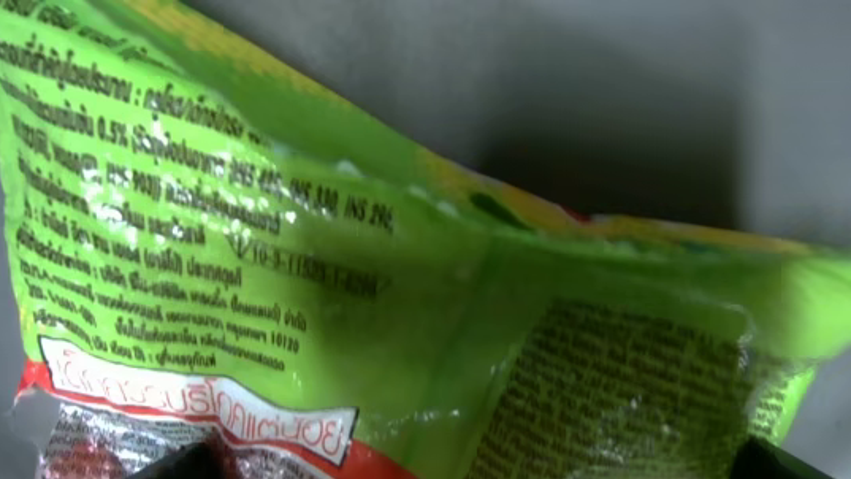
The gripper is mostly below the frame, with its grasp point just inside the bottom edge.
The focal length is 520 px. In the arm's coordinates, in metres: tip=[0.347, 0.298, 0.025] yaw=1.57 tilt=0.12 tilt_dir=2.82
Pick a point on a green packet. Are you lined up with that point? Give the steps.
Green packet: pixel (485, 370)
Going straight down, the gripper lands at: (473, 468)
Gap right in the picture ≈ 0.001 m
Gap up in the picture ≈ 0.023 m
Picture right, in the arm's axes = (cos(yaw), sin(yaw)) = (cos(1.57), sin(1.57)) = (0.001, 1.000)
Picture up, in the arm's axes = (-sin(yaw), cos(yaw)) = (-1.000, 0.001)
Move = gap right * picture right + gap up * picture up = 0.001 * (0.001, 1.000) + 0.023 * (-1.000, 0.001) = (-0.023, 0.001) m
New position = tip + move = (0.347, 0.298) + (-0.023, 0.001) = (0.324, 0.299) m
Distance to move = sqrt((-0.023)^2 + 0.001^2) = 0.023 m
Lined up (within 0.02 m)? 0.023 >= 0.02, so no
